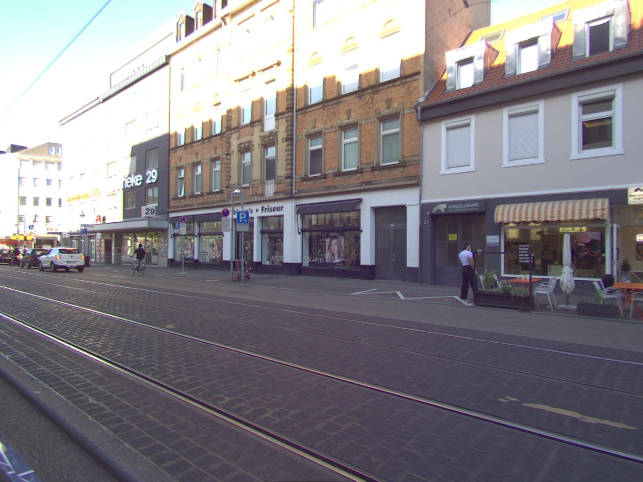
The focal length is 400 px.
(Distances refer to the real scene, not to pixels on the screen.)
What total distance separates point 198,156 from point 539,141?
2172 centimetres

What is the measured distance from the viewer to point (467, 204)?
15.8 metres

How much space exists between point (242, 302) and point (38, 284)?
9.61 m

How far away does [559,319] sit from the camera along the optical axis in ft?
30.1

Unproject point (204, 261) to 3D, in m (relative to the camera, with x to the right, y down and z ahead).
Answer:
(-8.54, 1.43, 29.04)

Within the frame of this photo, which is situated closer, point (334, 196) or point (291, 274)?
point (334, 196)

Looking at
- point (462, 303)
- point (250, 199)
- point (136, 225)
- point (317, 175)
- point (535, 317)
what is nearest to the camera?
point (535, 317)

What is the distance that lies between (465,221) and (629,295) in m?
10.8

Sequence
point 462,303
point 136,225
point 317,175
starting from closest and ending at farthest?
1. point 462,303
2. point 317,175
3. point 136,225

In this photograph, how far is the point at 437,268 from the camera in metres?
17.2

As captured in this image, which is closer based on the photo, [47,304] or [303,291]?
[47,304]

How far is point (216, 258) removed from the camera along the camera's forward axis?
2747cm

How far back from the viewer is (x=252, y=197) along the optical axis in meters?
24.1

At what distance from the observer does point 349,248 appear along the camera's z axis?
22281 mm

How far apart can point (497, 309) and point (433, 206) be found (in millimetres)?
6911

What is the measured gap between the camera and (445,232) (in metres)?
18.5

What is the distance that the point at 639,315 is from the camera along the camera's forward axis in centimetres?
983

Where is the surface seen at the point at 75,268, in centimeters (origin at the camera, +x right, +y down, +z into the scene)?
(-1606, 171, 2573)

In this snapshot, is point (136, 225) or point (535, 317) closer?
point (535, 317)

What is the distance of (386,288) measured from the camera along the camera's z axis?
15.8 m

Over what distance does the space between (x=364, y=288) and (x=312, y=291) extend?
206cm

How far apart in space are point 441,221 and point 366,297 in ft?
21.6

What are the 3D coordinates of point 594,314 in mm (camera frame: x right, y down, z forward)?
(6470, 1704, 9689)
